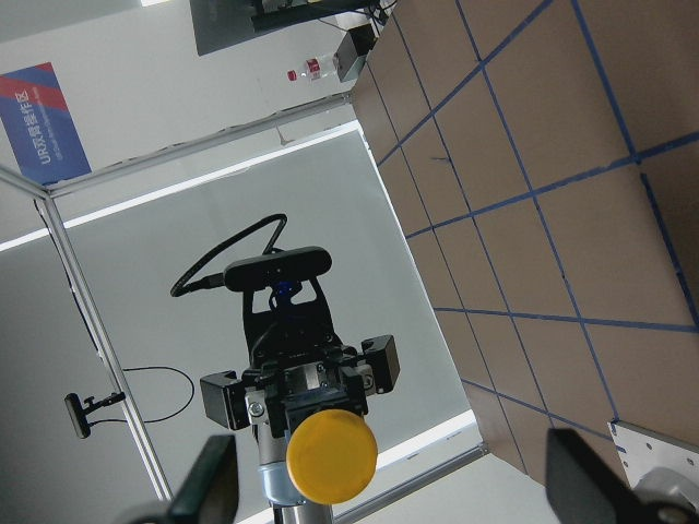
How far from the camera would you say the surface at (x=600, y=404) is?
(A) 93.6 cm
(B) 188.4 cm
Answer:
A
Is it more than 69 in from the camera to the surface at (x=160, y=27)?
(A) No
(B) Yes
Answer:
B
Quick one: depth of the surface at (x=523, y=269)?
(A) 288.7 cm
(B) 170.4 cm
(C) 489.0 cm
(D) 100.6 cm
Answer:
D
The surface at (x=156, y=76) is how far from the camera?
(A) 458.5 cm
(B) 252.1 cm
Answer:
B
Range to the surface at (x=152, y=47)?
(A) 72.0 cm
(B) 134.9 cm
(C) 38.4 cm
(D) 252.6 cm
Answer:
D
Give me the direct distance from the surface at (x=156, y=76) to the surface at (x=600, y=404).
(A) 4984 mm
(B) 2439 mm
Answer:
B
